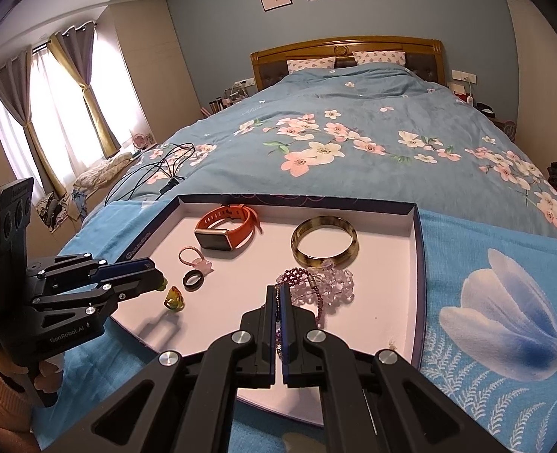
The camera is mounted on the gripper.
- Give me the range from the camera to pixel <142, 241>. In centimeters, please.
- 25.5 cm.
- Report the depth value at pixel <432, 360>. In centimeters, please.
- 11.0 cm.
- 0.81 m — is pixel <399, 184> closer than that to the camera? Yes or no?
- Yes.
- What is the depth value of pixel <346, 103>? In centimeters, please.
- 87.1 cm.
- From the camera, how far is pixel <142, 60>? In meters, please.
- 1.677 m.
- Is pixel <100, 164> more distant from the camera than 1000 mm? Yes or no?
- Yes.
